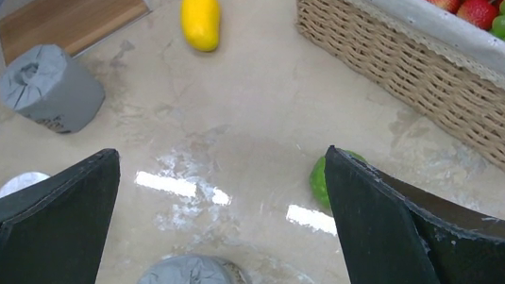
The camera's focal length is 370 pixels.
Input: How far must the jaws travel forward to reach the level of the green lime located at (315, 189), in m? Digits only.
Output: 0.127
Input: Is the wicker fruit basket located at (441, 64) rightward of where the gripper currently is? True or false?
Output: True
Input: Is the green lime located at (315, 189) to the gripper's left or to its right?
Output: right
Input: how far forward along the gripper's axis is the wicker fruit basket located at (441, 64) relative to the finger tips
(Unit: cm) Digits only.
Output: 20.5
